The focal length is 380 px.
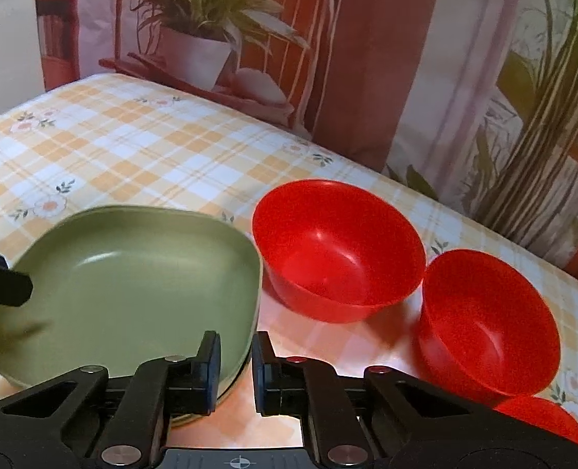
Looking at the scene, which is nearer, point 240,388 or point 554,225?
point 240,388

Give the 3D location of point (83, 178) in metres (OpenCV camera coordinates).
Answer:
(-0.190, -0.054, 0.321)

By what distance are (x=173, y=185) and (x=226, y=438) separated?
0.228 metres

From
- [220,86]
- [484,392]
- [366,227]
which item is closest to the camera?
[484,392]

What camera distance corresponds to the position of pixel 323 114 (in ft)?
1.704

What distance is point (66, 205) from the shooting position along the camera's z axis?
0.292m

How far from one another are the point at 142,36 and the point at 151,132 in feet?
1.017

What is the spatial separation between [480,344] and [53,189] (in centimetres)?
38.4

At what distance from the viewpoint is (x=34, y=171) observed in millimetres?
317

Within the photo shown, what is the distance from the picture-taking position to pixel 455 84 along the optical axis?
1.313 feet

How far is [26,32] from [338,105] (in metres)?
0.900

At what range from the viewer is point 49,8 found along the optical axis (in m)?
0.632

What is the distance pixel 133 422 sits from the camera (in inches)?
2.41

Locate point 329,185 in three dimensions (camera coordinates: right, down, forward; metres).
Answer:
(0.031, -0.037, 0.290)

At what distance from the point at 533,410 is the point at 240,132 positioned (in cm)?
39.2

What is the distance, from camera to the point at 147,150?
371mm

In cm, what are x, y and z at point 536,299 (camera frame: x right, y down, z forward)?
(18.9, 4.5, 24.4)

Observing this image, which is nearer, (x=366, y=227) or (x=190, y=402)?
(x=190, y=402)

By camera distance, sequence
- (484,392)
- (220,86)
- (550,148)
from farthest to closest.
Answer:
1. (220,86)
2. (550,148)
3. (484,392)

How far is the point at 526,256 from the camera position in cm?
37.4

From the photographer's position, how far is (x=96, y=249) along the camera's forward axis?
8.20 inches

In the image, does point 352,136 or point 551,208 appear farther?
point 352,136

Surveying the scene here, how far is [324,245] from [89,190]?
210 mm
